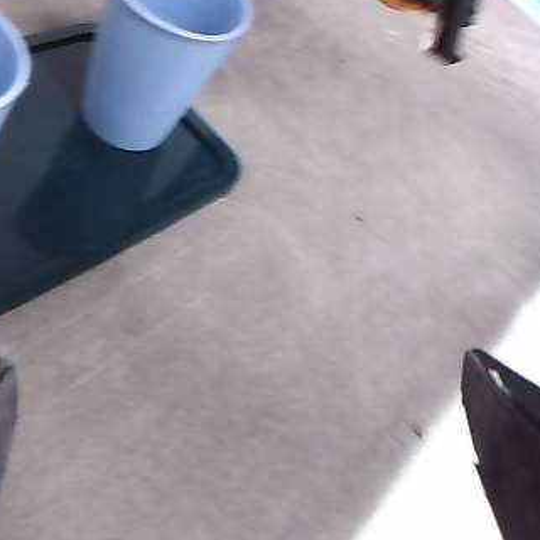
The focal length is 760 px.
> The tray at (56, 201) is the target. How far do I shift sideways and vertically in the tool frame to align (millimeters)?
105 mm left / 85 mm down
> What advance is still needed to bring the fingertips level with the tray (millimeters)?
300 mm
